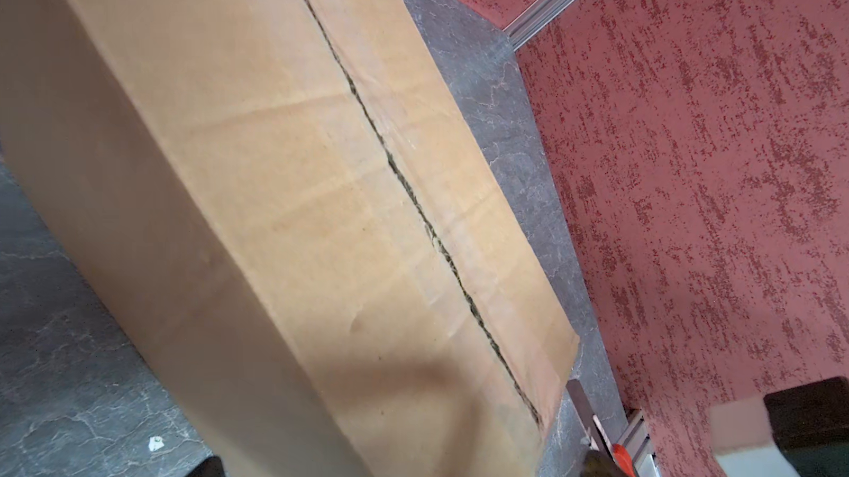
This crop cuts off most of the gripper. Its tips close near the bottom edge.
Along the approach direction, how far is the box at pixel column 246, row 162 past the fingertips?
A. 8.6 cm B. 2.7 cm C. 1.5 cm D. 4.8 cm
B.
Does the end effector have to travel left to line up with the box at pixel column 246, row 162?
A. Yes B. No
A.
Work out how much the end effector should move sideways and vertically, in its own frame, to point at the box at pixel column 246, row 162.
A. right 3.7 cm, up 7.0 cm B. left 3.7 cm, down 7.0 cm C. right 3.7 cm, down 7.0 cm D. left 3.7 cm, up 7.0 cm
D.
